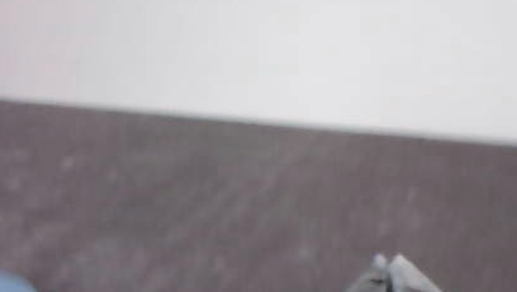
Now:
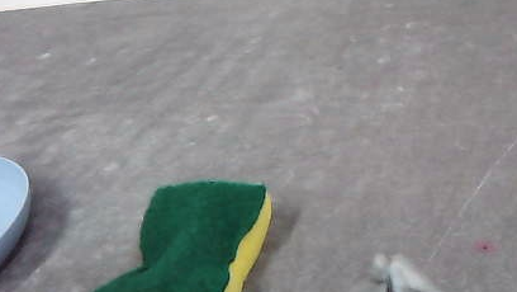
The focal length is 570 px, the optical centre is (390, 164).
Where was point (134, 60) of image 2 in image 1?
[153, 184]
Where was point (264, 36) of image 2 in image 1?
[277, 181]
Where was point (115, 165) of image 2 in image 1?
out of view
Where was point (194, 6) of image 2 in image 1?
[216, 136]
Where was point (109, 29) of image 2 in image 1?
[133, 145]
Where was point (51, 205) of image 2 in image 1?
out of view
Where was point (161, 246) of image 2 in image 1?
out of view
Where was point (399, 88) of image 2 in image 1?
hidden
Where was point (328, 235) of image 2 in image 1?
out of view
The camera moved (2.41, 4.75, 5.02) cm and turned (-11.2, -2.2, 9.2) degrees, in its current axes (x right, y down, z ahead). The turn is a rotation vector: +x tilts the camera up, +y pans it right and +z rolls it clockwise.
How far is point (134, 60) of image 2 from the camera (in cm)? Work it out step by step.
Same point in image 1: (153, 184)
Lens distortion: small
With the camera's turn undone = (153, 184) rotated by (11.2, 2.2, -9.2) degrees = (174, 109)
Shift in y = 109 - 60 = 49 px
Pixels from centre = 109 - 164 = -55 px
Depth = (focal length * move down - pixels from centre * move ahead) / shift = (570 * 4.75 - (-55) * 5.02) / 49 = (2707.5 - (-276.1)) / 49 = 2983.6 / 49 = 60.9 cm
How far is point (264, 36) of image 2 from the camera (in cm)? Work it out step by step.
Same point in image 1: (277, 181)
Lens distortion: small
With the camera's turn undone = (277, 181) rotated by (11.2, 2.2, -9.2) degrees = (294, 86)
Shift in y = 86 - 36 = 50 px
Pixels from centre = 86 - 164 = -78 px
Depth = (focal length * move down - pixels from centre * move ahead) / shift = (570 * 4.75 - (-78) * 5.02) / 50 = (2707.5 - (-391.56)) / 50 = 3099.06 / 50 = 62.0 cm
